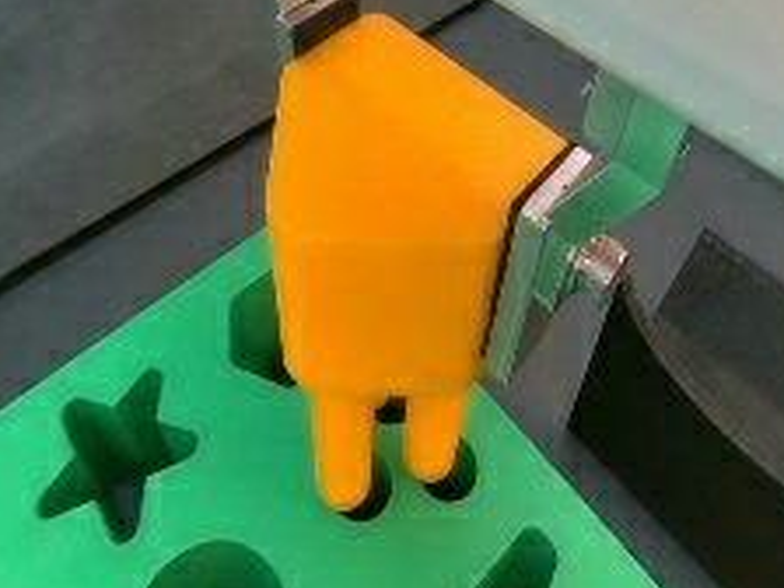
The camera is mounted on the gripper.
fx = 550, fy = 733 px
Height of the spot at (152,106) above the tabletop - 3.1 cm
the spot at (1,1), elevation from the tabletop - 8.2 cm
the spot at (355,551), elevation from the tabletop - 4.8 cm
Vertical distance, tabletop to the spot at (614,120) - 16.3 cm
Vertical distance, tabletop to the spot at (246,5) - 4.7 cm
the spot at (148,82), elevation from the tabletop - 3.9 cm
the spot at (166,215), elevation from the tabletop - 0.0 cm
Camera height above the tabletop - 21.8 cm
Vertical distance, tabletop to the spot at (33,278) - 0.0 cm
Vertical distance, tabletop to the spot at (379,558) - 4.8 cm
